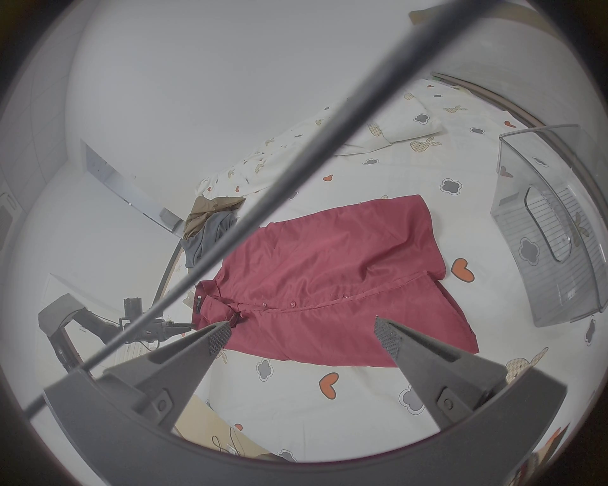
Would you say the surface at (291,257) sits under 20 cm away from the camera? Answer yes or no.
no
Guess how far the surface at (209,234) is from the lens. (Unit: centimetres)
66.0 cm
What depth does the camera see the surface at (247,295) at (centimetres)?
41.7 cm
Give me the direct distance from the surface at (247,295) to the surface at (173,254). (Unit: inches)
142.5 in
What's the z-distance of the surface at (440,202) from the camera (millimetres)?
255 mm
